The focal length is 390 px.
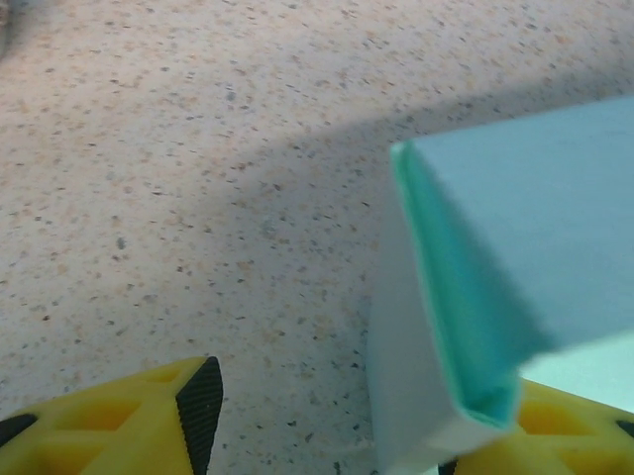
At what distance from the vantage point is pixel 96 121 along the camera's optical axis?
0.184 metres

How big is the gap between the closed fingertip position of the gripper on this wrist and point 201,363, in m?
0.029

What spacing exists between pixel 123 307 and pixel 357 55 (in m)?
0.158

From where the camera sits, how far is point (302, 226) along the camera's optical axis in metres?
0.164

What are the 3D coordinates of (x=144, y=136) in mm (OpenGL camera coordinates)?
(-81, 48, -181)

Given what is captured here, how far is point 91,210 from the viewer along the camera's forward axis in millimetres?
170

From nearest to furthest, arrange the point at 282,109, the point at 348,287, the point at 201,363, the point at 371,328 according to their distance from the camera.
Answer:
the point at 201,363
the point at 371,328
the point at 348,287
the point at 282,109

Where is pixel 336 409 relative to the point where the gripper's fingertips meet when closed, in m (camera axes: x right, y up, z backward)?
(0.006, -0.029, -0.049)

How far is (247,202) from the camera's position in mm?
169

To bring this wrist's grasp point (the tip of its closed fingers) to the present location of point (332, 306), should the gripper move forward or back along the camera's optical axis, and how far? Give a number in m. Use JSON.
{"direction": "forward", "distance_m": 0.061}

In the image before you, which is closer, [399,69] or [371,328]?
[371,328]

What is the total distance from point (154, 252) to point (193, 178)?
37 mm

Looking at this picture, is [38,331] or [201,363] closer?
[201,363]

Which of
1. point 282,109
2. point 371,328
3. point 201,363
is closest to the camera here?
point 201,363

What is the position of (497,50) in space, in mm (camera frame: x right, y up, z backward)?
(89, 92, -188)

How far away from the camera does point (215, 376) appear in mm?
93

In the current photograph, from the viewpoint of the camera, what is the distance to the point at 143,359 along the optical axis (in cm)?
15.0

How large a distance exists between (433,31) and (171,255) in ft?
0.549

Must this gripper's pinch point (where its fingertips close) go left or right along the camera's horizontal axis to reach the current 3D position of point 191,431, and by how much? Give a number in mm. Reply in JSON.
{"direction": "left", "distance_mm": 27}

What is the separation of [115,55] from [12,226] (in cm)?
9.8

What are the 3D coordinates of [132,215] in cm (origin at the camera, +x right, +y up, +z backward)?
(-8.1, 1.0, -16.9)

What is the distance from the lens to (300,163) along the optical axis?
17.3 cm

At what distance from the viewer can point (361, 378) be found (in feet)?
0.477

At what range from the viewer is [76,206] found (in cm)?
17.1

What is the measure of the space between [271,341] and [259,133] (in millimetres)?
94

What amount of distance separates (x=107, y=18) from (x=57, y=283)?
0.470 feet

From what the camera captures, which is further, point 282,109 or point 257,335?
point 282,109
